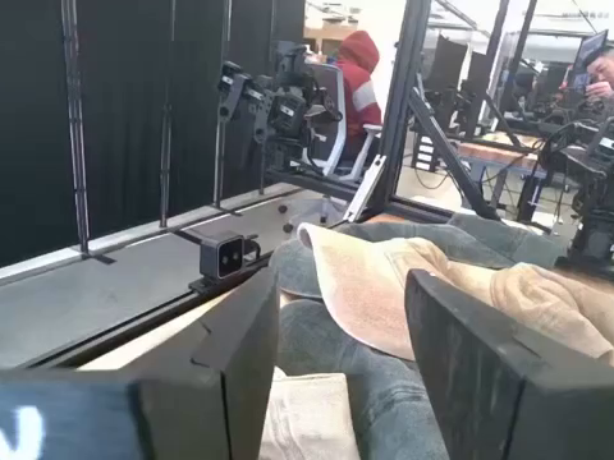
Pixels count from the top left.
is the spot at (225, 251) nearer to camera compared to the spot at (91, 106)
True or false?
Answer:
true
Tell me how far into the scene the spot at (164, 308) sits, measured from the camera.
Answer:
It's about 441 mm away.
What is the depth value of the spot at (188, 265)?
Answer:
Its depth is about 2374 mm.
